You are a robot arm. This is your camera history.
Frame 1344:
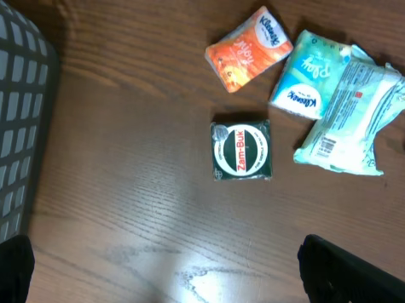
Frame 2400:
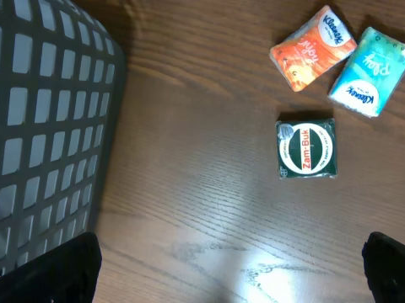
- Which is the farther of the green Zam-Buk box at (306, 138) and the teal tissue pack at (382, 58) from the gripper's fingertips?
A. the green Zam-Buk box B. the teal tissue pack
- B.
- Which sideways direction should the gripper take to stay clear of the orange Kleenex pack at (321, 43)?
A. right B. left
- B.
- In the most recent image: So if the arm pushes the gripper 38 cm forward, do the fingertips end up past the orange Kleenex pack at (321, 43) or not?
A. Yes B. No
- A.
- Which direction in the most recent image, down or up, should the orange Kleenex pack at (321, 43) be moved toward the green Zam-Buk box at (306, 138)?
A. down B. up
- A.
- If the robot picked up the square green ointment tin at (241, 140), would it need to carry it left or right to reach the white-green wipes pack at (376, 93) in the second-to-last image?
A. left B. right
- B.
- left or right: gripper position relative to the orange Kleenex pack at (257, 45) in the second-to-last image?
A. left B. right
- A.
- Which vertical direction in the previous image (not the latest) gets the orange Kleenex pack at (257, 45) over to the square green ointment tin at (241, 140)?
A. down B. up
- A.
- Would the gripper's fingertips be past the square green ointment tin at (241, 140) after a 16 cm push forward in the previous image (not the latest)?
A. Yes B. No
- B.
